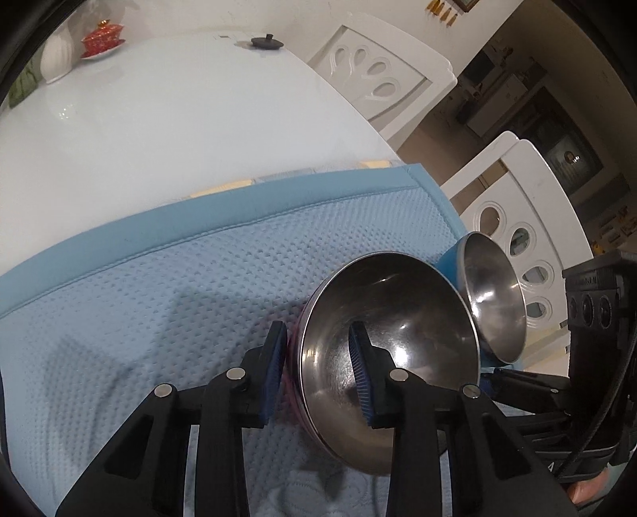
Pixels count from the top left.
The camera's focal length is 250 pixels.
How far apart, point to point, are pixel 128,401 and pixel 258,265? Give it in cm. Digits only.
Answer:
13
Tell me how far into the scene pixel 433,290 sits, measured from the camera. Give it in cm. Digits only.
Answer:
15
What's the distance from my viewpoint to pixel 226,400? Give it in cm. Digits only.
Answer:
6
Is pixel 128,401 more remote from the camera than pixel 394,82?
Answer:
no
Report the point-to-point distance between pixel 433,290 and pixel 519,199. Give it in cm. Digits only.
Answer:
28
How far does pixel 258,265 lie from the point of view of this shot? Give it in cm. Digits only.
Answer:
16
